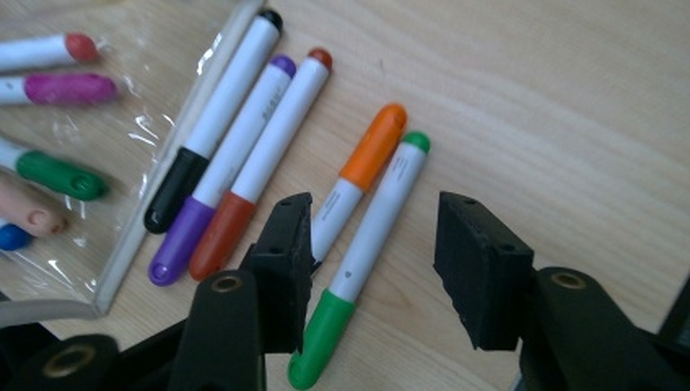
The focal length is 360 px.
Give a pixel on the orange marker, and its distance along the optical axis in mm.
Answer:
(370, 150), 174 mm

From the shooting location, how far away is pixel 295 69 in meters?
0.189

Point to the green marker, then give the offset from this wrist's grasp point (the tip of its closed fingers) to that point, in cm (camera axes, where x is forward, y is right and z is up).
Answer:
[391,196], offset (5.8, 1.4, 0.6)

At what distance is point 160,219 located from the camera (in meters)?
0.180

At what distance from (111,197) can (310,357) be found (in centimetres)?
14.1

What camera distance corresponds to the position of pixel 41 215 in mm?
187

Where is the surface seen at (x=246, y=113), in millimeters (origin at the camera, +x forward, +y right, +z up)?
(184, -51, 43)

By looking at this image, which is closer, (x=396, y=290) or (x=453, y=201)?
(x=453, y=201)

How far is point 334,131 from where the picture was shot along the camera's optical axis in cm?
19.2

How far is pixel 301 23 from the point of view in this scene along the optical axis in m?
0.203

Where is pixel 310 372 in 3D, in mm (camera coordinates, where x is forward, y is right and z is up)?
(162, -16, -81)

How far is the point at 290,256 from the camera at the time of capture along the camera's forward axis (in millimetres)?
73

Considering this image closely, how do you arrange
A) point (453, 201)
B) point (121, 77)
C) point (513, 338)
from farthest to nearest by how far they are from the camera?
point (121, 77)
point (453, 201)
point (513, 338)

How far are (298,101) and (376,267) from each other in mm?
94

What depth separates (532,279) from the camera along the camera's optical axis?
7.1cm

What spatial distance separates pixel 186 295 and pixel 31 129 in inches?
5.49

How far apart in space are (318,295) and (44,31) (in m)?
0.232

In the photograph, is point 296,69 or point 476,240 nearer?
point 476,240

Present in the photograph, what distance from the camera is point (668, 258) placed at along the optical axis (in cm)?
16.7
